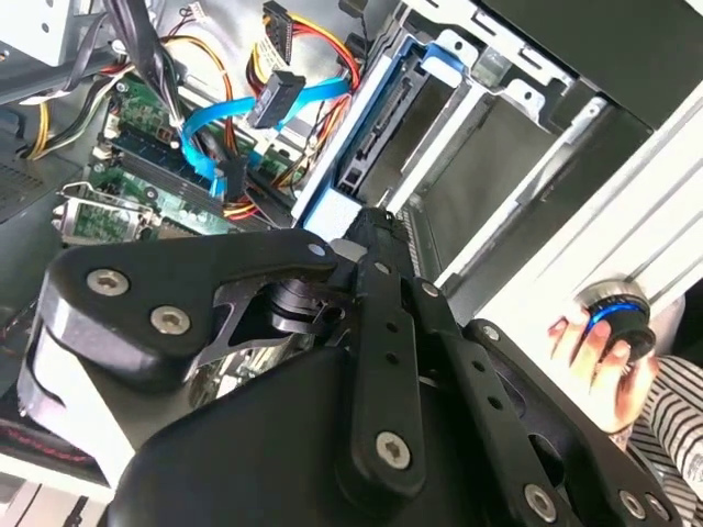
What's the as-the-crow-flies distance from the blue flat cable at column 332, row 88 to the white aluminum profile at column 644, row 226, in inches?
roughly 12.6 in
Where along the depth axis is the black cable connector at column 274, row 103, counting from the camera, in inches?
roughly 6.4 in
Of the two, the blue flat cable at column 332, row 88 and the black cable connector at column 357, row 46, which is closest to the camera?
the blue flat cable
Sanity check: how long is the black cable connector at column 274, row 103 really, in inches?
roughly 0.9 in
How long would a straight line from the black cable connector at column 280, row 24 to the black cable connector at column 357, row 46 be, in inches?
roughly 4.1 in
